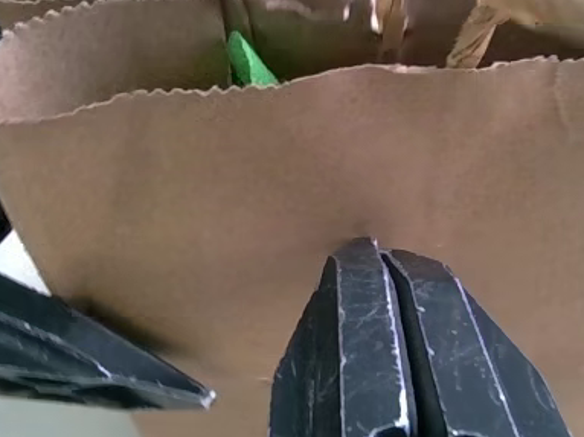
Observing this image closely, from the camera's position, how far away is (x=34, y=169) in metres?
0.094

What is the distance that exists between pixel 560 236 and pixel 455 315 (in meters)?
0.045

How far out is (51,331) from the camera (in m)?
0.116

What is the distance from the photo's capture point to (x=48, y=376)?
11.6cm

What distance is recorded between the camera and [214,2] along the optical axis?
0.109 m

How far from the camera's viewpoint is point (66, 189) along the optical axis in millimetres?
96

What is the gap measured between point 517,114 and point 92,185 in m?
0.067

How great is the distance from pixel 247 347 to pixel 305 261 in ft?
0.088

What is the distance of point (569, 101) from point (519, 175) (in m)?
0.014

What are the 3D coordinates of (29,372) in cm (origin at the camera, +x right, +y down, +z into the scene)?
(-4.8, 2.8, 11.5)

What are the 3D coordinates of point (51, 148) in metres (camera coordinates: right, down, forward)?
(-0.035, -0.010, 0.091)

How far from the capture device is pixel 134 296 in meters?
0.111

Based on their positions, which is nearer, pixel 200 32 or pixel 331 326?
pixel 331 326

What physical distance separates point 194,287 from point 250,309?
0.038 feet

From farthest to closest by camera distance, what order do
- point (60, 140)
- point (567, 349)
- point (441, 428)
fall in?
point (567, 349) > point (60, 140) > point (441, 428)

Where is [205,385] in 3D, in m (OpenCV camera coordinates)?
(-0.018, 0.035, 0.128)

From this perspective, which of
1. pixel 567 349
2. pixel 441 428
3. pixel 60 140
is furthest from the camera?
pixel 567 349

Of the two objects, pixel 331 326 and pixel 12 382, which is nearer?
pixel 331 326

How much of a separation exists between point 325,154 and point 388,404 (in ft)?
0.141

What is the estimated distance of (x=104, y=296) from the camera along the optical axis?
0.369 ft

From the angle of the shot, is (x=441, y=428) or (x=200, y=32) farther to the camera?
(x=200, y=32)

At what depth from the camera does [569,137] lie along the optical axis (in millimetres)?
93

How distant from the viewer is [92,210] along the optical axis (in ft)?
0.324
